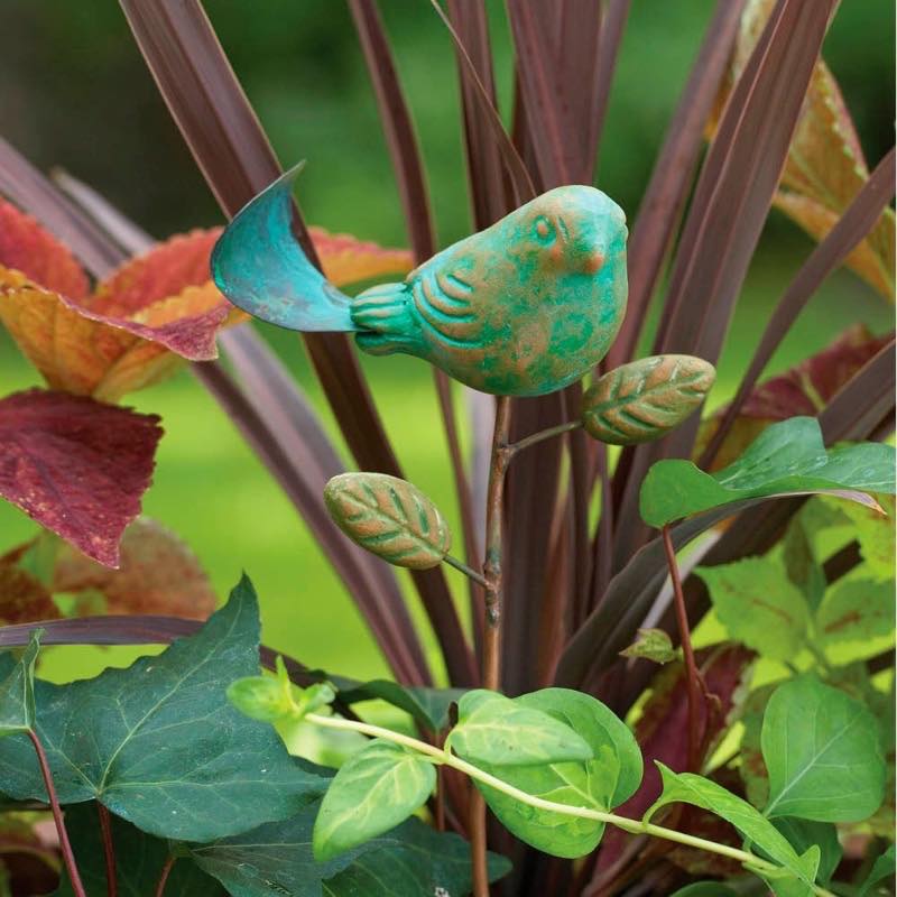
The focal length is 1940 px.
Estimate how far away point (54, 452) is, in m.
0.614
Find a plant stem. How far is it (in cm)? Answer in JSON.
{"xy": [687, 654], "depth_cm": 57.9}
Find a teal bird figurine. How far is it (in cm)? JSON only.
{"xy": [458, 294], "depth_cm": 52.4}
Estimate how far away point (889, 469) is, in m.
0.543
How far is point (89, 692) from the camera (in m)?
0.569
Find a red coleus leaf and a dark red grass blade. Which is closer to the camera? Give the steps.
Red coleus leaf: at (675, 728), depth ≈ 68.2 cm
Dark red grass blade: at (625, 607), depth ≈ 61.2 cm
Compare the depths: 61.2 < 68.2
Answer: dark red grass blade
